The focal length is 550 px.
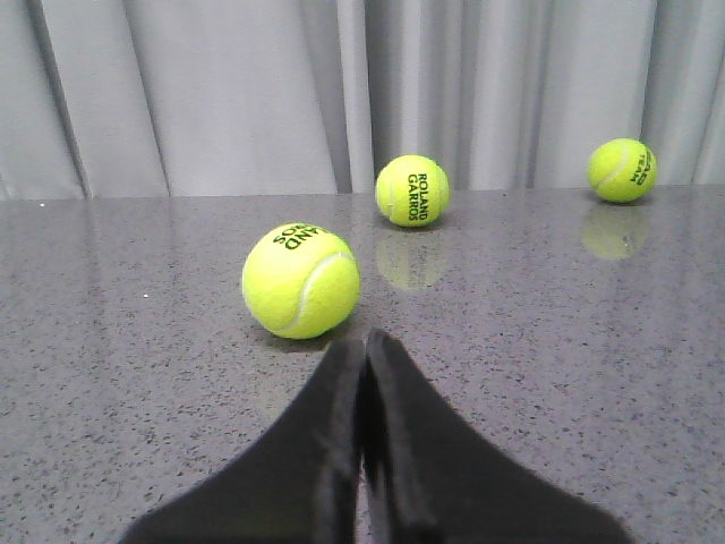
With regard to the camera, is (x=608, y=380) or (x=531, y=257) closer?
(x=608, y=380)

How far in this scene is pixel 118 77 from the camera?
61.1 centimetres

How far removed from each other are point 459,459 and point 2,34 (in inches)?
27.57

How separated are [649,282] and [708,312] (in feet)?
0.164

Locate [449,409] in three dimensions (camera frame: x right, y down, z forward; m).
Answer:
(0.013, 0.025, 0.086)

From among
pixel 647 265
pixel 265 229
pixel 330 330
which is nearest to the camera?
pixel 330 330

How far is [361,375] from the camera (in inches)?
4.09

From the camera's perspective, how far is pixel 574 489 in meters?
0.218

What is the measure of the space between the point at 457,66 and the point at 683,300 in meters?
0.366

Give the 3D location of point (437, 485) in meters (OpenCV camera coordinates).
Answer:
(0.009, 0.028, 0.064)

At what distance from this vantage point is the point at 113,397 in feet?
0.939

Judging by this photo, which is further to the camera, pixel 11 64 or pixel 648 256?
pixel 11 64

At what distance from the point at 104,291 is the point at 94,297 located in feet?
0.037

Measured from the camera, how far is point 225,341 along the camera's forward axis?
1.104ft

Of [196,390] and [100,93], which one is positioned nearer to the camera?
[196,390]

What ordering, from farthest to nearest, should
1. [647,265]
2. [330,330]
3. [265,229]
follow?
[265,229]
[647,265]
[330,330]

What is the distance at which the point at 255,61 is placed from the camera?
0.607 meters

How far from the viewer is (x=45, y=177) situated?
2.159ft

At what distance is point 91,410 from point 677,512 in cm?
26.1

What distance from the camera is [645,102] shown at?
2.088 ft

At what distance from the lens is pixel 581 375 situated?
291 mm

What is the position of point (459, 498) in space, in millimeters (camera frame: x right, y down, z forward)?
(11, 28, 62)

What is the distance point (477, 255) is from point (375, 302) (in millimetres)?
120
